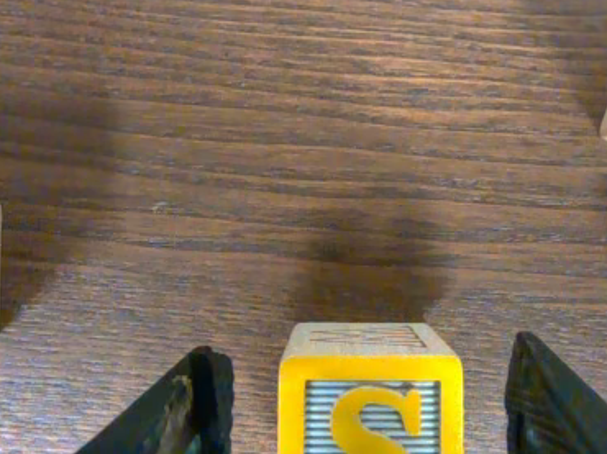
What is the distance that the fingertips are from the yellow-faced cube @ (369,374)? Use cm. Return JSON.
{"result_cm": 2}
